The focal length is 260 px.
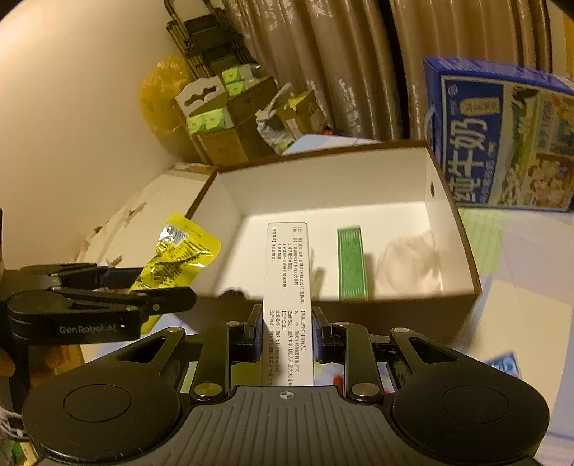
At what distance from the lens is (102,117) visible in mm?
1177

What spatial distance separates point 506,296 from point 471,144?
0.692 ft

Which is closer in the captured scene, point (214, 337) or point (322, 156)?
point (214, 337)

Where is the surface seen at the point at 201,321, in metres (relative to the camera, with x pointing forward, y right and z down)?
(0.314, -0.107, 0.092)

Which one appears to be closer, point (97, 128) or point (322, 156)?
point (322, 156)

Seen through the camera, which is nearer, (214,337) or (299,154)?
(214,337)

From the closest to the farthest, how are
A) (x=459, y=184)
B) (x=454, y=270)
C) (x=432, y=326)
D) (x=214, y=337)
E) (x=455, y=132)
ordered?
(x=214, y=337)
(x=432, y=326)
(x=454, y=270)
(x=455, y=132)
(x=459, y=184)

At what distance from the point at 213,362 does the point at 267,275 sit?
0.071 m

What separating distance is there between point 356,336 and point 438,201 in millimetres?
292

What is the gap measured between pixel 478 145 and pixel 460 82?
97mm

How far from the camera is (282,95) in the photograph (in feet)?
3.573

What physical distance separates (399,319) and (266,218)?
1.090 feet

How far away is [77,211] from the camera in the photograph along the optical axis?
128.1 centimetres

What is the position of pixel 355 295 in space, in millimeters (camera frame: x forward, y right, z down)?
(275, 73, 51)

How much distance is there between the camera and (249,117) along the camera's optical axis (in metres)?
1.143

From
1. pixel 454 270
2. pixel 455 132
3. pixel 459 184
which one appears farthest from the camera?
pixel 459 184

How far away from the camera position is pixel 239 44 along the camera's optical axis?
5.008 ft

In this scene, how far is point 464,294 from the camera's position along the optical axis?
0.571 ft

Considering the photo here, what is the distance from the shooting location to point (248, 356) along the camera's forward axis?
0.321ft

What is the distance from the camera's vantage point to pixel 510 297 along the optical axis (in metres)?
0.254

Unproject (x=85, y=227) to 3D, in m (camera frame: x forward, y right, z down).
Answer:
(1.357, -1.279, -0.127)

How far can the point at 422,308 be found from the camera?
0.196 m

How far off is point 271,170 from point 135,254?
95.5cm
